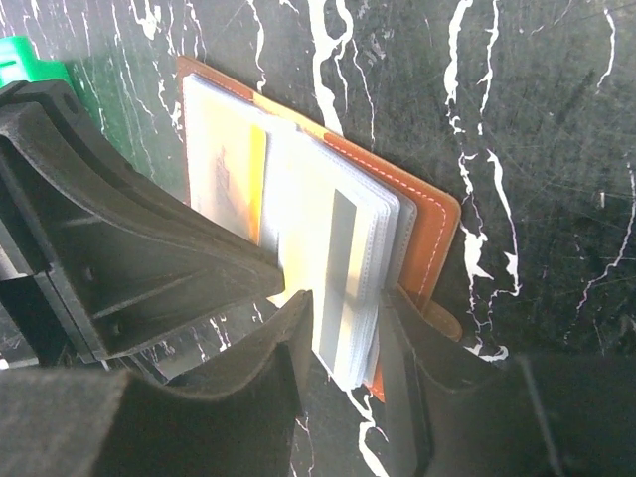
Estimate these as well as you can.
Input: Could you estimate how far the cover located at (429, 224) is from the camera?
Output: 13.6 centimeters.
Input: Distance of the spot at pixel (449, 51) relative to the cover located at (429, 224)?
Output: 5.1 centimeters.
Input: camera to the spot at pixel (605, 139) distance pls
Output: 9.5 centimeters.
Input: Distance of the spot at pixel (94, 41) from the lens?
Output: 29.0 centimeters.
